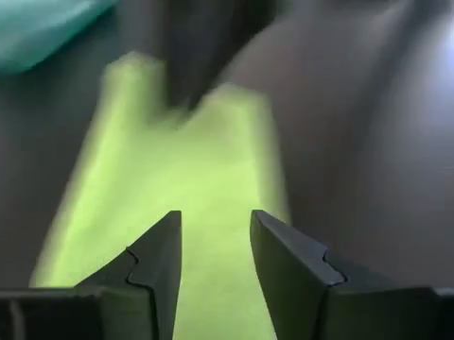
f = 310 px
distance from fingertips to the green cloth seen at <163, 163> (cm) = 8
